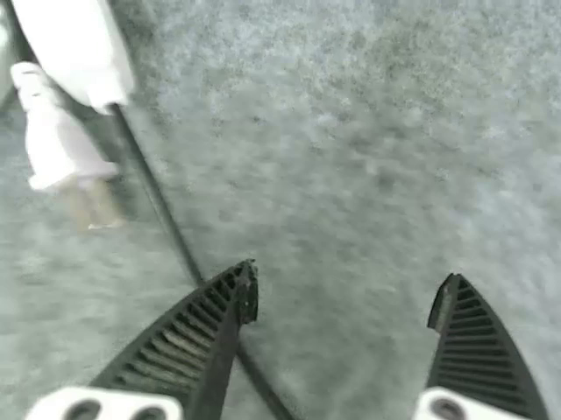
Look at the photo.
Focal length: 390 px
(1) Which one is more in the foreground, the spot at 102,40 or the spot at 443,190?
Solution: the spot at 102,40
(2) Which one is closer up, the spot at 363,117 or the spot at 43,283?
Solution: the spot at 43,283
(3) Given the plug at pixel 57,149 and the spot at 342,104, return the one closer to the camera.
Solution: the plug at pixel 57,149
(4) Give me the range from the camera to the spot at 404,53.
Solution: about 15.3 centimeters
